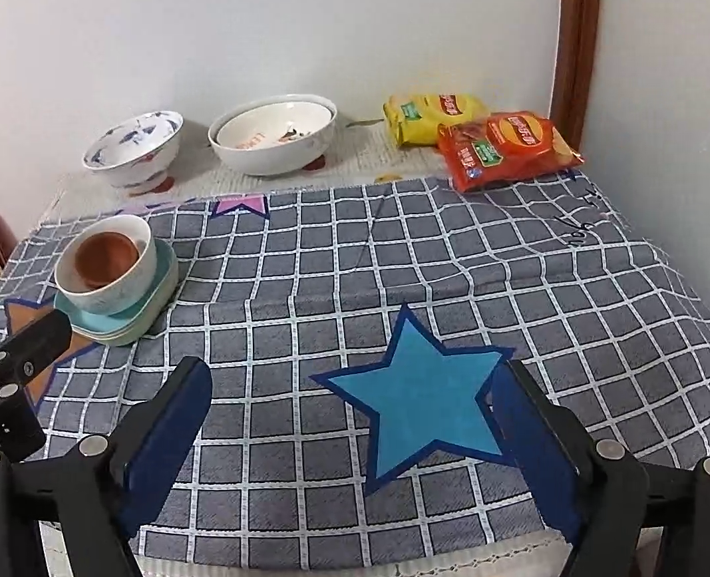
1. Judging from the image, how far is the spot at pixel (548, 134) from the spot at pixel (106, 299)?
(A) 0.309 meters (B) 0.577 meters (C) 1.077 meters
(B) 0.577 meters
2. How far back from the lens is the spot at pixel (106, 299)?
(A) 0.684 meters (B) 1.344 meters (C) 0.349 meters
(C) 0.349 meters
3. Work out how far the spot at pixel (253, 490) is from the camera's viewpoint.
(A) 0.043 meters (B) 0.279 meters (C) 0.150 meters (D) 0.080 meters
(B) 0.279 meters
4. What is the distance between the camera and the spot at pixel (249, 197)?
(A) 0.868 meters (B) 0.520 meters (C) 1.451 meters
(B) 0.520 meters
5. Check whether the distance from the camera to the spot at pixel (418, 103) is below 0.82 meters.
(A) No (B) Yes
(B) Yes
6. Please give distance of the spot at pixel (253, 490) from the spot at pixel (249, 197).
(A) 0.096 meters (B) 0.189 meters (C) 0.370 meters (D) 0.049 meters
(C) 0.370 meters
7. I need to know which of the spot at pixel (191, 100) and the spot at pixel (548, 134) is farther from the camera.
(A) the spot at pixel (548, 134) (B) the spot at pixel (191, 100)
(B) the spot at pixel (191, 100)
